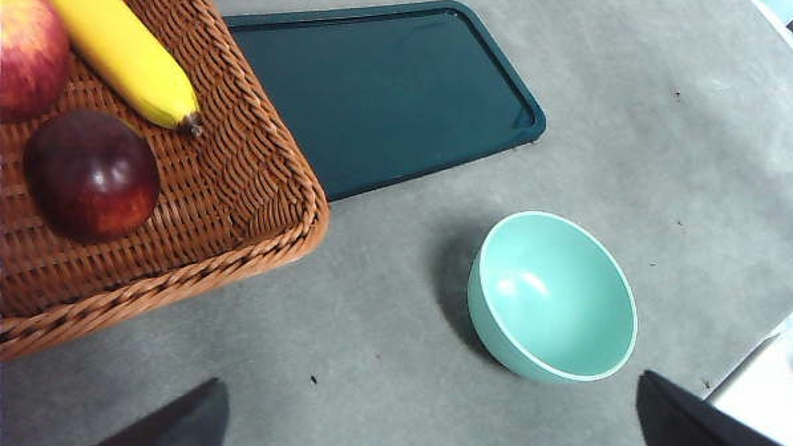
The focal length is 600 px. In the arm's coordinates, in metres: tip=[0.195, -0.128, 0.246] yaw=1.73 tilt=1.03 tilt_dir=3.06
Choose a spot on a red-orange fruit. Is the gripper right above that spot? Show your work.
Red-orange fruit: at (31, 43)
Going straight down, the gripper lands: below the image
Offset right in the image ≈ -0.161 m
Offset up in the image ≈ 0.207 m
Image right, in the arm's axes = (cos(yaw), sin(yaw)) = (cos(1.73), sin(1.73)) = (-0.159, 0.987)
Image up, in the arm's axes = (-sin(yaw), cos(yaw)) = (-0.987, -0.159)
Move = offset right × image right + offset up × image up = -0.161 × (-0.159, 0.987) + 0.207 × (-0.987, -0.159) = (-0.179, -0.192) m
Target = tip + move = (0.195, -0.128) + (-0.179, -0.192) = (0.016, -0.320) m
Length of the move = √((-0.179)² + (-0.192)²) = 0.262 m
Lined up (within 0.02 m)? 0.262 ≥ 0.02, so no
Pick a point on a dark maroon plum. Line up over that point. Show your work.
Dark maroon plum: at (89, 174)
Going straight down, the gripper lands: below the image
Offset right in the image ≈ -0.116 m
Offset up in the image ≈ 0.144 m
Image right, in the arm's axes = (cos(yaw), sin(yaw)) = (cos(1.73), sin(1.73)) = (-0.159, 0.987)
Image up, in the arm's axes = (-sin(yaw), cos(yaw)) = (-0.987, -0.159)
Move = offset right × image right + offset up × image up = -0.116 × (-0.159, 0.987) + 0.144 × (-0.987, -0.159) = (-0.124, -0.137) m
Target = tip + move = (0.195, -0.128) + (-0.124, -0.137) = (0.071, -0.265) m
Length of the move = √((-0.124)² + (-0.137)²) = 0.185 m
Lined up already (within 0.02 m)? 0.185 ≥ 0.02, so no
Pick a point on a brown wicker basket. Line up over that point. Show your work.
Brown wicker basket: at (253, 179)
Going straight down, the gripper lands: below the image
Offset right in the image ≈ -0.046 m
Offset up in the image ≈ 0.191 m
Image right, in the arm's axes = (cos(yaw), sin(yaw)) = (cos(1.73), sin(1.73)) = (-0.159, 0.987)
Image up, in the arm's axes = (-sin(yaw), cos(yaw)) = (-0.987, -0.159)
Move = offset right × image right + offset up × image up = -0.046 × (-0.159, 0.987) + 0.191 × (-0.987, -0.159) = (-0.181, -0.076) m
Target = tip + move = (0.195, -0.128) + (-0.181, -0.076) = (0.014, -0.204) m
Length of the move = √((-0.181)² + (-0.076)²) = 0.196 m
Lined up already (within 0.02 m)? 0.196 ≥ 0.02, so no
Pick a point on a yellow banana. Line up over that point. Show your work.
Yellow banana: at (105, 21)
Going straight down, the gripper lands: below the image
Offset right in the image ≈ -0.142 m
Offset up in the image ≈ 0.257 m
Image right, in the arm's axes = (cos(yaw), sin(yaw)) = (cos(1.73), sin(1.73)) = (-0.159, 0.987)
Image up, in the arm's axes = (-sin(yaw), cos(yaw)) = (-0.987, -0.159)
Move = offset right × image right + offset up × image up = -0.142 × (-0.159, 0.987) + 0.257 × (-0.987, -0.159) = (-0.231, -0.181) m
Target = tip + move = (0.195, -0.128) + (-0.231, -0.181) = (-0.036, -0.309) m
Length of the move = √((-0.231)² + (-0.181)²) = 0.293 m
Lined up already (within 0.02 m)? 0.293 ≥ 0.02, so no
